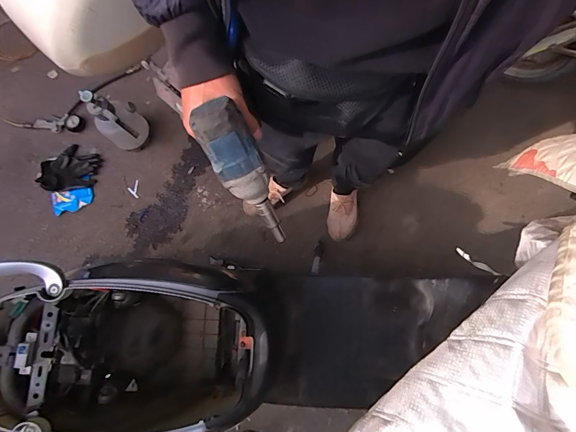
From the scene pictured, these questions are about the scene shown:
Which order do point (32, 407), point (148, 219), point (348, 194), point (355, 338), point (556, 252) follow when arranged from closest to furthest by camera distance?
point (556, 252), point (32, 407), point (355, 338), point (348, 194), point (148, 219)

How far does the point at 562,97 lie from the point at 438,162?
1.822 feet

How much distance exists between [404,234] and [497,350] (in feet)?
3.439

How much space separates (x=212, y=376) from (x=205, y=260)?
0.461m

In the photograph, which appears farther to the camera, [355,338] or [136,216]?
[136,216]

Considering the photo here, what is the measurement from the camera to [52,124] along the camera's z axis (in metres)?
1.518

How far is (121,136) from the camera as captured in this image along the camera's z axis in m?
1.351

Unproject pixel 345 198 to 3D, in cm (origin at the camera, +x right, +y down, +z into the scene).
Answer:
(21.5, -6.6, 129.1)

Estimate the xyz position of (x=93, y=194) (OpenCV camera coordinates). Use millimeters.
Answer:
(-778, -85, 1450)

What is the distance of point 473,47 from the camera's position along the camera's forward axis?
300 millimetres

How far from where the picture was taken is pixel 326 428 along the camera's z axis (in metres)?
1.225

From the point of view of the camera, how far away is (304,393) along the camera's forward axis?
92.9cm

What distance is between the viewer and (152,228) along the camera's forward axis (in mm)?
1412

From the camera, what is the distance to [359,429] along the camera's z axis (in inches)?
14.99

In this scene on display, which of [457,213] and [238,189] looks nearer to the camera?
[238,189]

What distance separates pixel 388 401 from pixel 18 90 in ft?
6.043

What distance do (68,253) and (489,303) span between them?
58.79 inches

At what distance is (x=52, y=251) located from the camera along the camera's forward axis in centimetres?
141.5

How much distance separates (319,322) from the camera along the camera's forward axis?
988mm

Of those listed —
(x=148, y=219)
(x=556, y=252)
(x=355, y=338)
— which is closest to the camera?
(x=556, y=252)

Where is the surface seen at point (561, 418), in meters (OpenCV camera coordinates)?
(0.241, 0.178, 0.295)

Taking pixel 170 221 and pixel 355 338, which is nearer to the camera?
pixel 355 338

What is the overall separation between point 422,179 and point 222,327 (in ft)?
3.098
